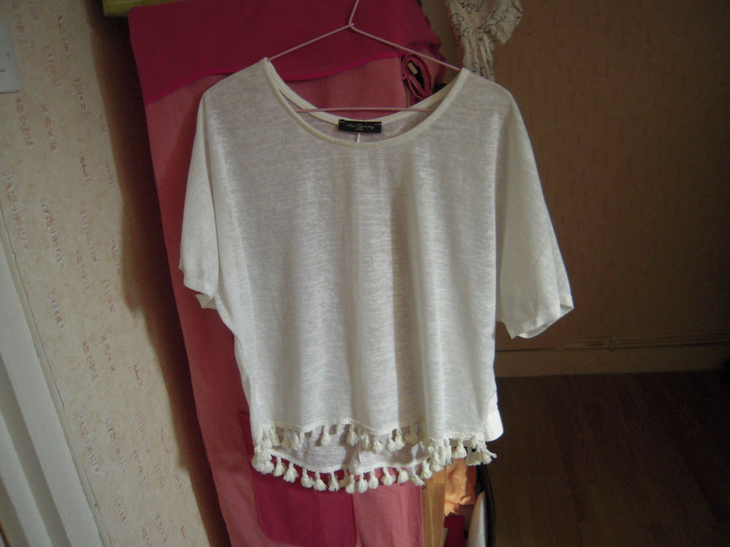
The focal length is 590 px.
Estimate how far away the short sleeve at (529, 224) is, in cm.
90.3
